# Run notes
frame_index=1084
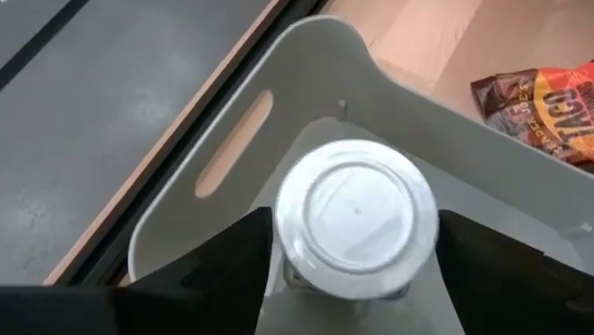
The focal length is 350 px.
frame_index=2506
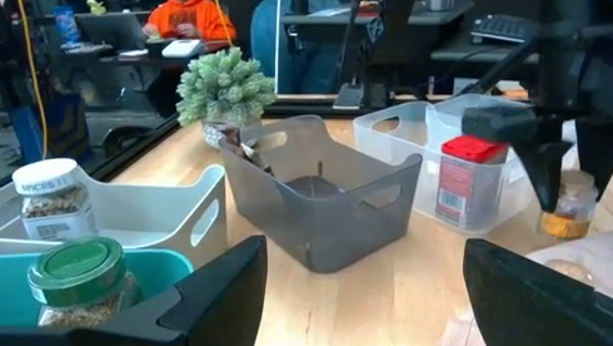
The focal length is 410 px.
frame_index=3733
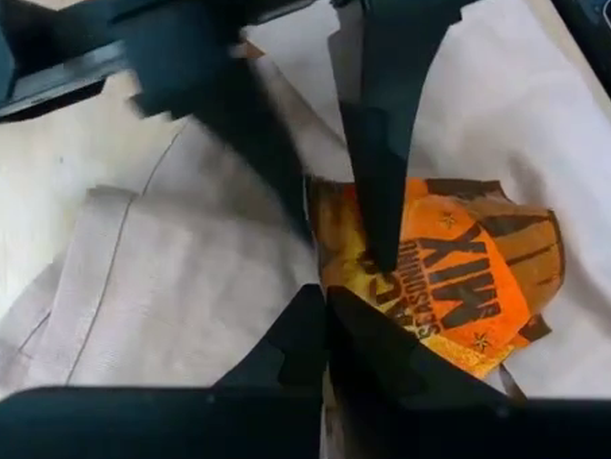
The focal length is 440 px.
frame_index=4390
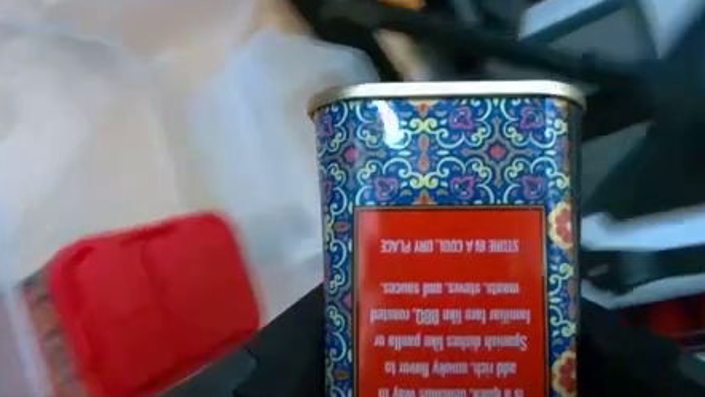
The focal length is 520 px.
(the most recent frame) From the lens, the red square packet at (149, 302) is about 6 inches away.
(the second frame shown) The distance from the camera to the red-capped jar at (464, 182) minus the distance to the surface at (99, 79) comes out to -125 inches.
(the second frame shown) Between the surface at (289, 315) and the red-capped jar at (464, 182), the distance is 8 inches.
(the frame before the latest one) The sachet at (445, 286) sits 6 inches from the camera.
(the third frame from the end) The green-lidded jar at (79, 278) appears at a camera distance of 8 inches.
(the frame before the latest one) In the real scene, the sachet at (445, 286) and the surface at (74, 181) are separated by 6 inches, point to point.
